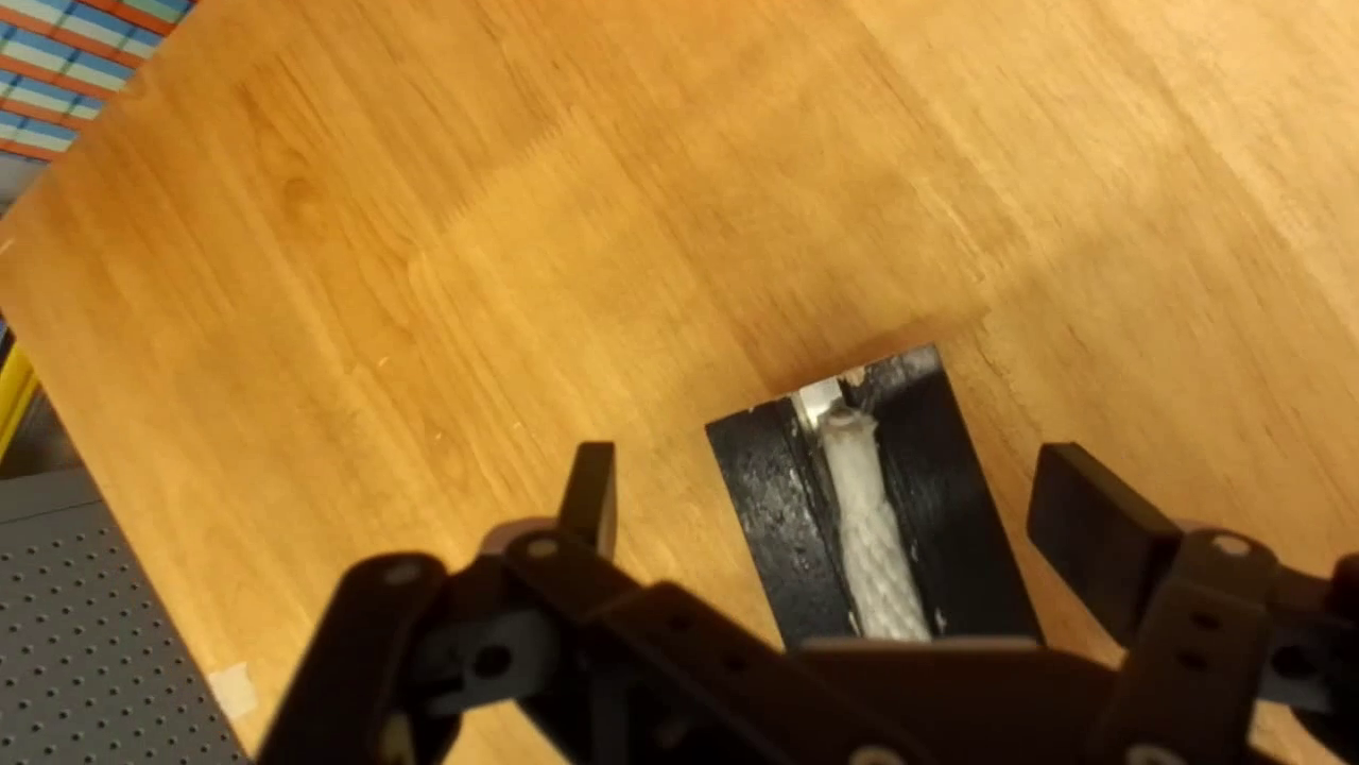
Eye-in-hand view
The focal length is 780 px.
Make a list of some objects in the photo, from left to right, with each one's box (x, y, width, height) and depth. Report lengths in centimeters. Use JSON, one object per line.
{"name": "gray perforated metal panel", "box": [0, 472, 244, 293], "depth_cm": 83.4}
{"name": "white braided rope", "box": [819, 405, 112, 237], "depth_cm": 21.5}

